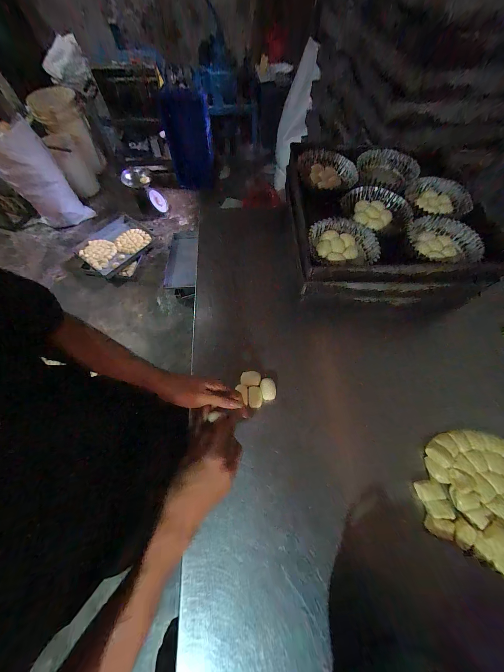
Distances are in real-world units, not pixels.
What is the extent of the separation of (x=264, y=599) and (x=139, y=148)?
2.829 meters

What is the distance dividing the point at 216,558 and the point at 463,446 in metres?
0.504

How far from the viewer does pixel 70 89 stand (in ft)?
5.260

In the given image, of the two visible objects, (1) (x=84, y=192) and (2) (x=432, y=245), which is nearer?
(2) (x=432, y=245)

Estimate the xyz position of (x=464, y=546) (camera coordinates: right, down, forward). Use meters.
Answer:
(0.356, 0.353, 0.392)

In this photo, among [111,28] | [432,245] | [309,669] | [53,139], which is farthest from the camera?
[53,139]

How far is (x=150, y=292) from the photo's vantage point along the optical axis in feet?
5.320

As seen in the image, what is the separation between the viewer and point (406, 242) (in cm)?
53.2

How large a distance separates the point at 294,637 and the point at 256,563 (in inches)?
4.07

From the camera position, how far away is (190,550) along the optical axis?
1.331 feet

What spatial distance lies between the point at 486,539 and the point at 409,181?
2.505 ft

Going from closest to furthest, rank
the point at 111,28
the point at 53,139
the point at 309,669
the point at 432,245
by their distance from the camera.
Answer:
the point at 309,669 → the point at 432,245 → the point at 111,28 → the point at 53,139

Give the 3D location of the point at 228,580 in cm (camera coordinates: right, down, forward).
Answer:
(-3.9, 41.0, 39.3)

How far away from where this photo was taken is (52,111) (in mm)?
1605

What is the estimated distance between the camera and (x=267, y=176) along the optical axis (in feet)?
6.669

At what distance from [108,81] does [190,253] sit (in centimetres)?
121.3

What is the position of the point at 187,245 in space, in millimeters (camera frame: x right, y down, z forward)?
(-487, -687, 1775)

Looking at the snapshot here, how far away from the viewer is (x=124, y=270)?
1660mm

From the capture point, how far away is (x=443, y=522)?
1.336ft

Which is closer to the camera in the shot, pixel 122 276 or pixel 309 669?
pixel 309 669

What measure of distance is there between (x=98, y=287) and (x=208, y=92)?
1.512m

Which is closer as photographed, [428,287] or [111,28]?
[428,287]

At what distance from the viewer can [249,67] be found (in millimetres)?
1272
